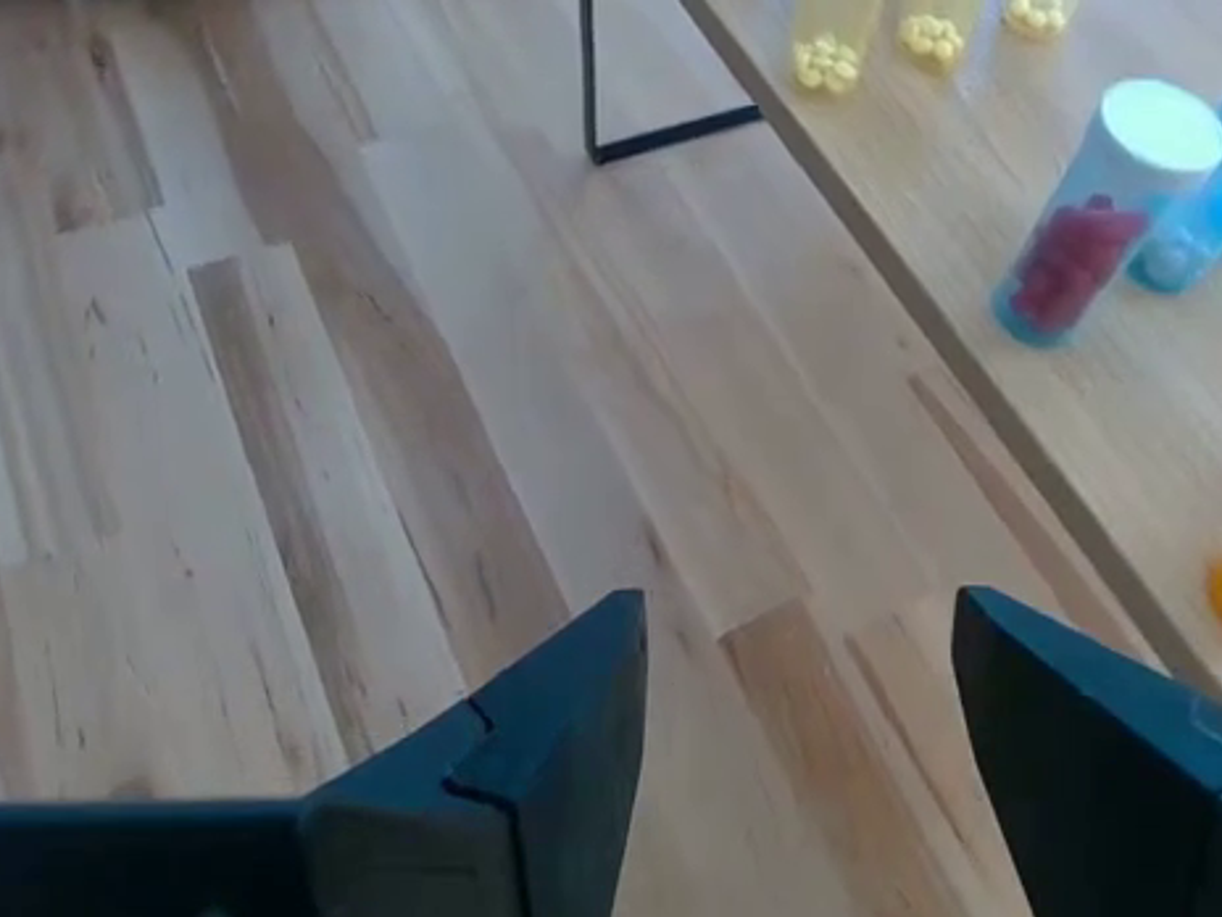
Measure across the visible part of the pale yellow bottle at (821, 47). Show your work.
Real span ≈ 2.2 cm
Opposite edges: (794, 47), (867, 47)
Span in pixels = 867 - 794 = 73 px
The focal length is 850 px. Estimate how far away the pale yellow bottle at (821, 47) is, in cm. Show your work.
Depth = focal length × real span / span in pixels = 850 × 2.2 / 73 = 25.6 cm
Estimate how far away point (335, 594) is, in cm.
31.2
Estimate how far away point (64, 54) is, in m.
0.42
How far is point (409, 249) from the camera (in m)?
0.39
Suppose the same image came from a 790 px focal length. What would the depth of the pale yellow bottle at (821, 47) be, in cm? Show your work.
Depth = focal length × real span / span in pixels = 790 × 2.2 / 73 = 23.8 cm
